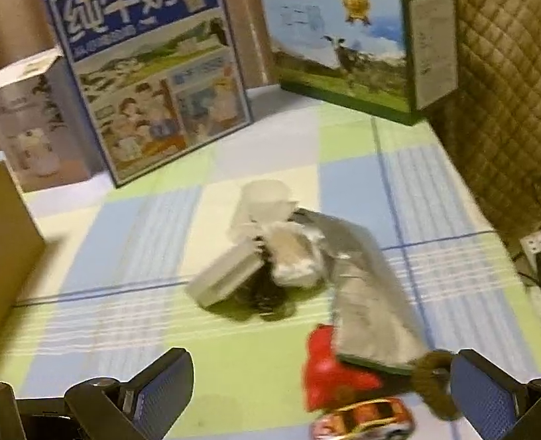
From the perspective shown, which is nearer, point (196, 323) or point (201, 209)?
point (196, 323)

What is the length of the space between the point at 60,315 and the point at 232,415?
241 mm

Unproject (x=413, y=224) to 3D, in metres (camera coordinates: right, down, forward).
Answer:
(0.140, 0.004, 0.475)

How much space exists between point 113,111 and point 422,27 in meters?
0.41

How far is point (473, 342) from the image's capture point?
347 mm

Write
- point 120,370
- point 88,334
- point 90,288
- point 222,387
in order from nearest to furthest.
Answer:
point 222,387 → point 120,370 → point 88,334 → point 90,288

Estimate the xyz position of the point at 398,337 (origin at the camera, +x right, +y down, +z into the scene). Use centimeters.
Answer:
(8.9, 8.2, 33.1)

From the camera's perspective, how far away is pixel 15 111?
0.64 metres

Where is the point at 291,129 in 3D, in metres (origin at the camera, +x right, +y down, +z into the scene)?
(0.028, -0.126, 0.686)

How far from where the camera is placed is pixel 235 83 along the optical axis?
2.253 feet

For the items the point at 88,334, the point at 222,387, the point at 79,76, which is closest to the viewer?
the point at 222,387

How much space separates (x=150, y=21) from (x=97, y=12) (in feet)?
0.23

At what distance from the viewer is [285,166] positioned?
616mm

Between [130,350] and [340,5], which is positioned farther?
[340,5]

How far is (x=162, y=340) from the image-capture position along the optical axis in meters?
0.43

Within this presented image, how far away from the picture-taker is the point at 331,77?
69.7cm

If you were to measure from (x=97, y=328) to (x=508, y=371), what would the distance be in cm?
36.9

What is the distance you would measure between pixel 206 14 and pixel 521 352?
0.54m

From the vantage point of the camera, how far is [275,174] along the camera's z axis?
60.6 centimetres

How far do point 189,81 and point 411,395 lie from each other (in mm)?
495

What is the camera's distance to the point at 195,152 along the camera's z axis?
695mm

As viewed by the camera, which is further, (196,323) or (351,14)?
(351,14)

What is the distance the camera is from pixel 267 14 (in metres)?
0.73
